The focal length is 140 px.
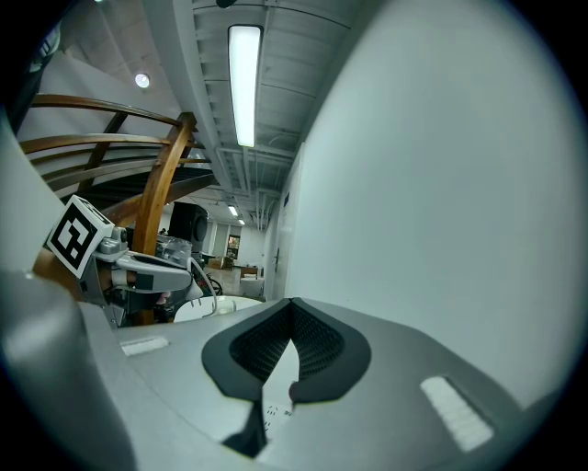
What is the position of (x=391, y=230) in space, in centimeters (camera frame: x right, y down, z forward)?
(20.4, -0.4, 25.1)

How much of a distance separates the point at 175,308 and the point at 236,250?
2990 mm

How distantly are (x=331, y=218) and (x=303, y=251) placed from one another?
0.326 metres

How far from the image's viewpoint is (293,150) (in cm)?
173.2

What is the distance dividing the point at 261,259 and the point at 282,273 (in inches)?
115.13

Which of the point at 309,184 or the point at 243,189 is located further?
the point at 243,189

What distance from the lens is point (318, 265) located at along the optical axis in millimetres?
575

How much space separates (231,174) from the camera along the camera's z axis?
2.475 meters

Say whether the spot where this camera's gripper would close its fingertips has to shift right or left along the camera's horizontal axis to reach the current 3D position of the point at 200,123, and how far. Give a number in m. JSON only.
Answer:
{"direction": "left", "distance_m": 0.955}

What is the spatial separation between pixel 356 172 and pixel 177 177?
331.7 centimetres

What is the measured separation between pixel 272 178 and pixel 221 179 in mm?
1001

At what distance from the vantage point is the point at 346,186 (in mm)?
435

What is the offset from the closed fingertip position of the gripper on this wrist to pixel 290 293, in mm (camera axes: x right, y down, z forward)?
(-5, 371, 810)

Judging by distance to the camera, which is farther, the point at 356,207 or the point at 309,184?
the point at 309,184

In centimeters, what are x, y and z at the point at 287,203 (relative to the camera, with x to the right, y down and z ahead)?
(-6.6, -34.8, 166.2)

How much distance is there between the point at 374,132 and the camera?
0.997 ft

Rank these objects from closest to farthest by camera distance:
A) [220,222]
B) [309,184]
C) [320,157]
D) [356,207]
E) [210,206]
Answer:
[356,207]
[320,157]
[309,184]
[210,206]
[220,222]

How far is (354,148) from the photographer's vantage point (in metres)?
0.400

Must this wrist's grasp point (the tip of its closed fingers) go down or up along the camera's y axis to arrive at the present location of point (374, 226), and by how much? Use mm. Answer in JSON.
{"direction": "up", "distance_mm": 67}

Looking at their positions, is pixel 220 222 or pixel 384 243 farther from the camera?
pixel 220 222

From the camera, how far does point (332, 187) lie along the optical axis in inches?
21.34

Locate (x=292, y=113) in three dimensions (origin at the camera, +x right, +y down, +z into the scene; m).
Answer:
(0.001, -1.224, 1.180)

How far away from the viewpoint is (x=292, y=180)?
57.57 inches

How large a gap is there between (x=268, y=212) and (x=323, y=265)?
122.48 inches

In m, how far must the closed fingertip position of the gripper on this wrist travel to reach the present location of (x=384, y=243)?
0.260

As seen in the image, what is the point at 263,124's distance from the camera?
4.410 ft

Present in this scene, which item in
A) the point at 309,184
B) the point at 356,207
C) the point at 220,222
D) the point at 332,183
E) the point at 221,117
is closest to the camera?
the point at 356,207
